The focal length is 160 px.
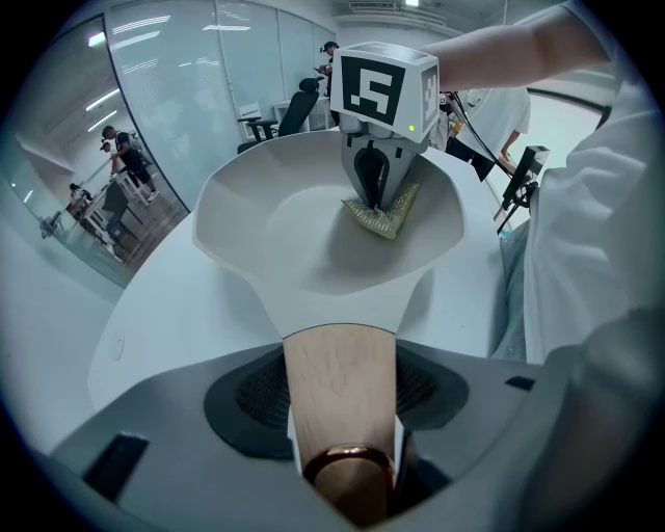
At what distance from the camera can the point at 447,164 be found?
42.5cm

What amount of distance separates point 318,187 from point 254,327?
256mm

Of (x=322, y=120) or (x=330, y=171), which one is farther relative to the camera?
(x=322, y=120)

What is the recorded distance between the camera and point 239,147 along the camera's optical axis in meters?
1.280

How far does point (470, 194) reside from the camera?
331mm

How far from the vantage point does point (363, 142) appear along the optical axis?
0.162m

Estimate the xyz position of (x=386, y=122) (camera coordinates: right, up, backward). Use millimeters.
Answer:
(45, 125, -106)

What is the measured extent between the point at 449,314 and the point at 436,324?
26 mm

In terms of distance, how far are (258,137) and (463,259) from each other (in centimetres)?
202.1

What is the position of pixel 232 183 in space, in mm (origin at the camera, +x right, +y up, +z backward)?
(-148, 117, -189)

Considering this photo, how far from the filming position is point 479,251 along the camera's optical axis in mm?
228

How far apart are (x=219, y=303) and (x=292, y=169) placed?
0.815 feet

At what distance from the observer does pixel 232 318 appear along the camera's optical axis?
0.166 meters

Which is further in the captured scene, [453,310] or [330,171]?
[330,171]

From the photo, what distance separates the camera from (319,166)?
0.261 metres

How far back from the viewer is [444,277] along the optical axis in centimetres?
20.4

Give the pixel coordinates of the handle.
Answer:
(340, 365)

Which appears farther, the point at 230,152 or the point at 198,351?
the point at 230,152
